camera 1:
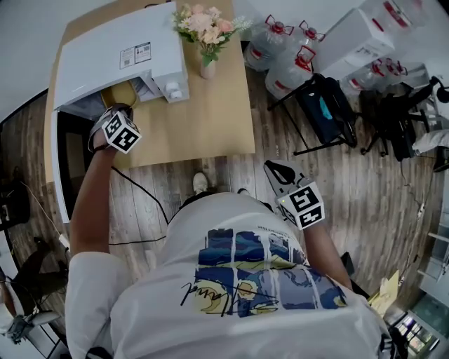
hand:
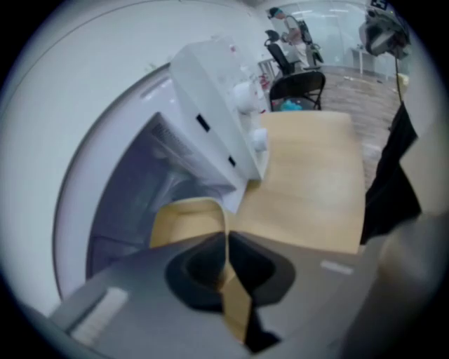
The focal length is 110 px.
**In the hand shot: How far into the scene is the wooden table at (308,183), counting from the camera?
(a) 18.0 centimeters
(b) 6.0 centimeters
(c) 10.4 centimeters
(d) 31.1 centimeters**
a

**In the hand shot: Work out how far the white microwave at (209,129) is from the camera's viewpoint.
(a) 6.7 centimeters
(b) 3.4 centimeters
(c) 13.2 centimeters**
c

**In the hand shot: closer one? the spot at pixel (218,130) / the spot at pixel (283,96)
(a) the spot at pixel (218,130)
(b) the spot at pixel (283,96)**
a

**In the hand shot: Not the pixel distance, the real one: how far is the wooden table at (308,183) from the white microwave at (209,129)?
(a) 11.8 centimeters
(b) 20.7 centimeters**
b

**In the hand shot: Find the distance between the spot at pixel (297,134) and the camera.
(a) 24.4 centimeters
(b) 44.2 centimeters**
a

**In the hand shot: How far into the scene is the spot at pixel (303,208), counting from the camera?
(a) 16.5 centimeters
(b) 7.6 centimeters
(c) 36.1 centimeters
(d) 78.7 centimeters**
a

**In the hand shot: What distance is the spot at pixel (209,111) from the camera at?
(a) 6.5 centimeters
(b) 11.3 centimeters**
b

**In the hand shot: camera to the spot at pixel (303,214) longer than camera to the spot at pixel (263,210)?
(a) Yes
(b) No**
b

